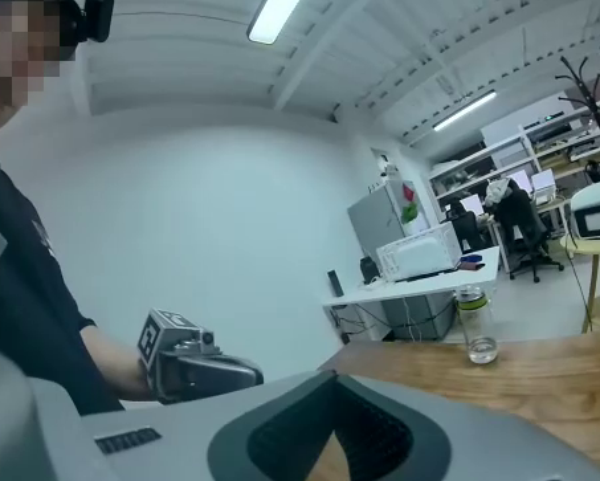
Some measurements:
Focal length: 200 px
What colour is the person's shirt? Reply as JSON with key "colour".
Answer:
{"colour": "black"}
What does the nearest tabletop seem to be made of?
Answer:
Wood
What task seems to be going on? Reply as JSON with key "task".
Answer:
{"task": "a person is operating a hand-held gripper at a table"}
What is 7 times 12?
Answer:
84
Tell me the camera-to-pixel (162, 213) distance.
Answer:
Around 1.3m.
